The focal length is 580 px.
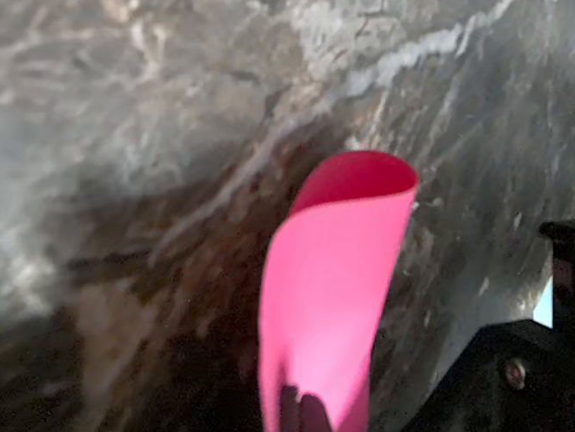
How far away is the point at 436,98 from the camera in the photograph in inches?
5.24

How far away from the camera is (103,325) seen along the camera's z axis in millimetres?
76

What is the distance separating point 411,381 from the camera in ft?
0.52

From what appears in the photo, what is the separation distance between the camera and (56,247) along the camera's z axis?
0.221 feet

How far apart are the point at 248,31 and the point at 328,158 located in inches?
1.21

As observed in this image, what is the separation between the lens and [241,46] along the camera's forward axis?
0.265 ft

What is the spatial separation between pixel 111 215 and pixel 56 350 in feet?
0.05

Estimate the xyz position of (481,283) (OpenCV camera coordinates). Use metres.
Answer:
(0.059, 0.017, 0.185)

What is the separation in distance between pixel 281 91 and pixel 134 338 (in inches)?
1.53

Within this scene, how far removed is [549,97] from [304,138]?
0.14 meters

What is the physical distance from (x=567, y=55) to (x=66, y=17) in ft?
0.66

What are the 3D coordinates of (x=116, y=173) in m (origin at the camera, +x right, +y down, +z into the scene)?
(-0.021, -0.005, 0.071)

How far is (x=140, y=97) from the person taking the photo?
2.76 inches

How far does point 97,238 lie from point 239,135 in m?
0.03

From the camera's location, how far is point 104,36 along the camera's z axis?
0.210 ft

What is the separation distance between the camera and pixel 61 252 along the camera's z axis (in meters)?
0.07

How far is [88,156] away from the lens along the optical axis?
0.07 m

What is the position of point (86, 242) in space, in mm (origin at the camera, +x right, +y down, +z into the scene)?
(-23, 2, 70)
